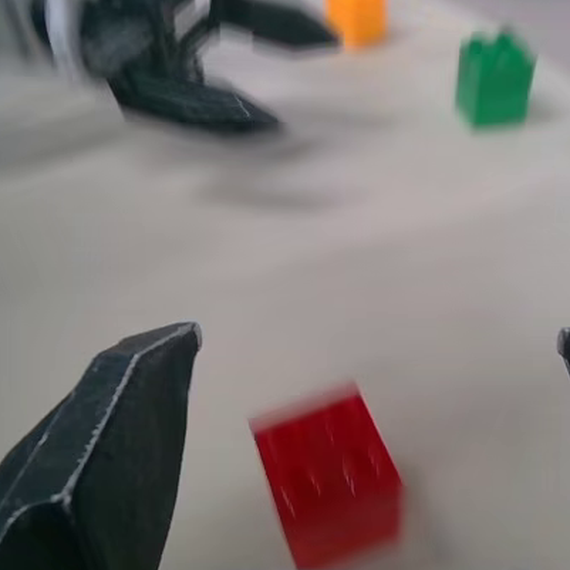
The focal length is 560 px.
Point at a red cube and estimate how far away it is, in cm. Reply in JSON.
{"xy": [329, 492], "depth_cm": 13.7}
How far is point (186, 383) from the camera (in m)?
0.093
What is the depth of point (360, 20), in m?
0.375
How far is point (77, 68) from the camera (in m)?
0.262
